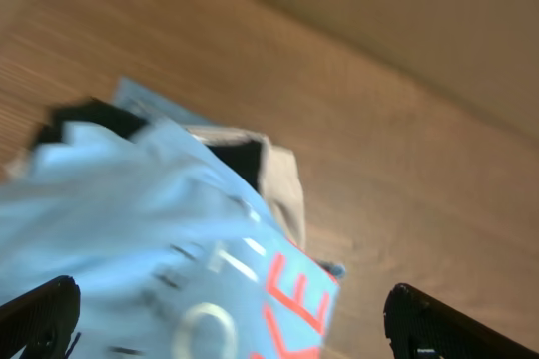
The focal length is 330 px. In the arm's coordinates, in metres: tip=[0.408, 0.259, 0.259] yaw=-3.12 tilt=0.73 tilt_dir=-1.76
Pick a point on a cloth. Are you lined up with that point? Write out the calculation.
Cloth: pixel (197, 233)
Spot straight below the gripper: (199, 279)
Offset right in the image ≈ -0.002 m
Offset up in the image ≈ 0.027 m
Image right, in the arm's axes = (cos(yaw), sin(yaw)) = (cos(-3.12), sin(-3.12)) = (-1.000, -0.022)
Image up, in the arm's axes = (-sin(yaw), cos(yaw)) = (0.022, -1.000)
Move = offset right × image right + offset up × image up = -0.002 × (-1.000, -0.022) + 0.027 × (0.022, -1.000) = (0.003, -0.027) m
Target = tip + move = (0.408, 0.259) + (0.003, -0.027) = (0.411, 0.232) m
Distance to move = √(0.003² + (-0.027)²) = 0.027 m
Lined up (within 0.02 m)? 0.027 ≥ 0.02, so no
